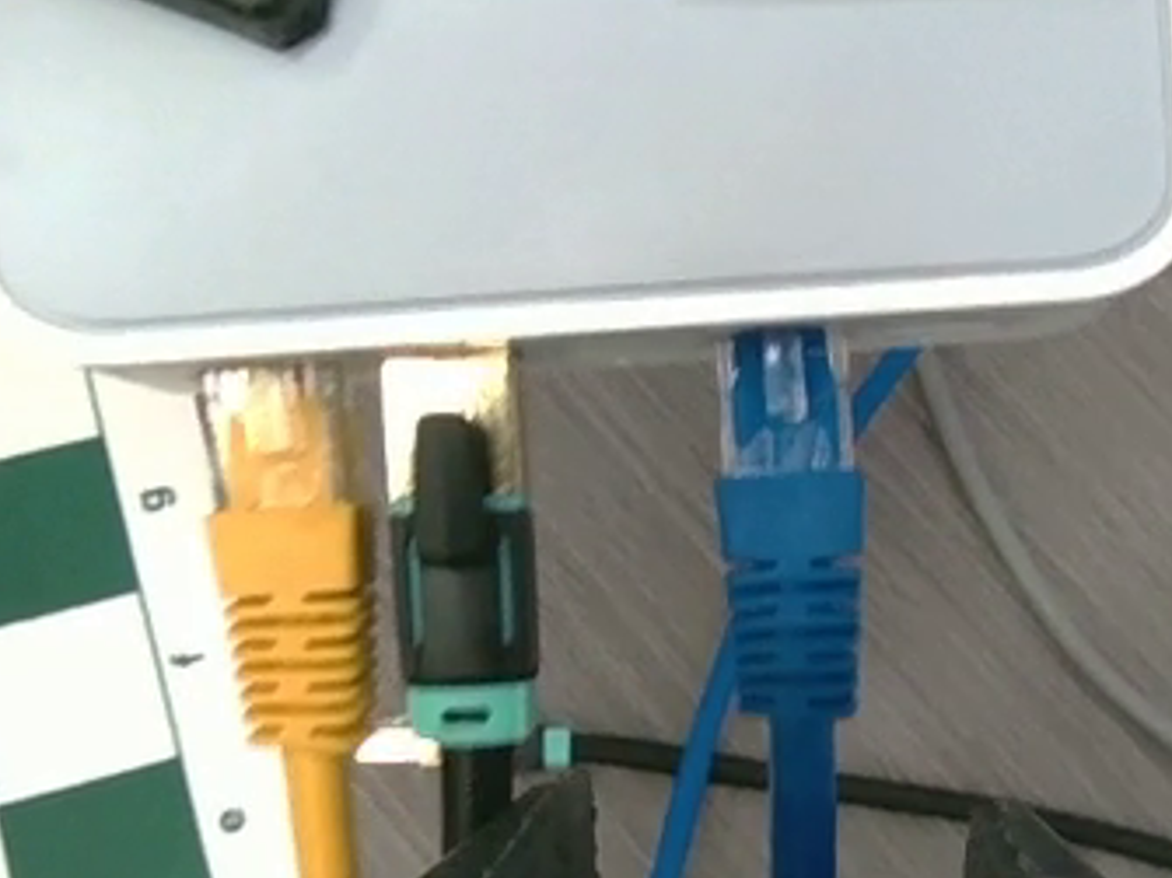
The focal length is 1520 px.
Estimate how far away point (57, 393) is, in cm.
32.9
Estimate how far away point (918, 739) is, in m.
0.337
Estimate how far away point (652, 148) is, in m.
0.123
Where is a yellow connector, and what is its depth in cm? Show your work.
Location: (295, 522)
Edges: (231, 653), (371, 650)
Span in the image = √((371 − 231)² + (653 − 650)²) = 140 px
True span ≈ 1.3 cm
Distance from the camera = focal length × true span ÷ span in the image = 1520 × 1.3 ÷ 140 = 14.1 cm
